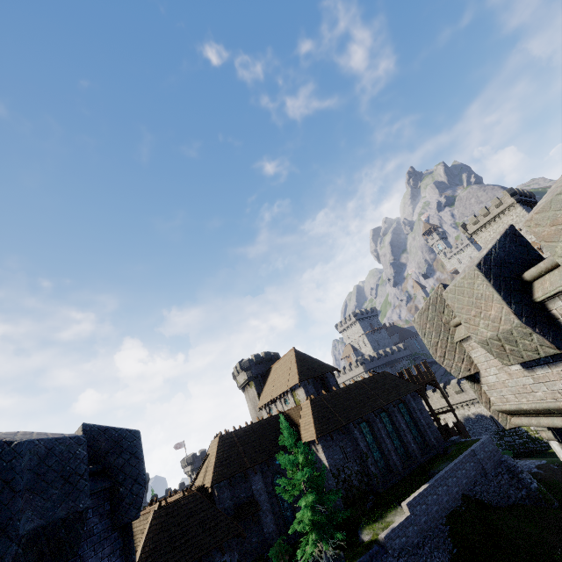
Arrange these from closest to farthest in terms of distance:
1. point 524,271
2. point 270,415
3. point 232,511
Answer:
point 524,271 < point 232,511 < point 270,415

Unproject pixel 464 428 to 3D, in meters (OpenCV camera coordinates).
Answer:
(23.11, 18.68, 35.47)

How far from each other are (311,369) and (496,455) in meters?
21.2

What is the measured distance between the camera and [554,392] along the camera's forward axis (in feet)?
16.6

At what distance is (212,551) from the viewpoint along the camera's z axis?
18.2m

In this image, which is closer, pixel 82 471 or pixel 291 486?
pixel 82 471

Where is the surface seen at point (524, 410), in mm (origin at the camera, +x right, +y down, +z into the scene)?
(5074, 2697, 5852)

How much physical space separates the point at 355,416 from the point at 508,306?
26463mm

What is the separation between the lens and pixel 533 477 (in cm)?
2828

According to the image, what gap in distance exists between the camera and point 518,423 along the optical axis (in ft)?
20.6

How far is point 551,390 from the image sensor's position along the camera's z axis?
5.09 metres

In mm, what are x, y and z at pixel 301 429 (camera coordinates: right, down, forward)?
(2031, 14649, 27656)

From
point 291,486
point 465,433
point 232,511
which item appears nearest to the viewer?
point 291,486

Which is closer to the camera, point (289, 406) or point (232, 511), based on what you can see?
point (232, 511)

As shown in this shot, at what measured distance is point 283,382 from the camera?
4206 cm

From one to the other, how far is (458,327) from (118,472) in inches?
349

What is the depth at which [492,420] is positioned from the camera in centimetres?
4512

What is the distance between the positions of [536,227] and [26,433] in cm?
903

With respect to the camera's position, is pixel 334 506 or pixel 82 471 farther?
pixel 334 506

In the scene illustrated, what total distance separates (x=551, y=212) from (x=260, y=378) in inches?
2018

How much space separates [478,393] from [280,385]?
38.3m

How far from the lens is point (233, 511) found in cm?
2216

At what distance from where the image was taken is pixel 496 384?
6.40 meters
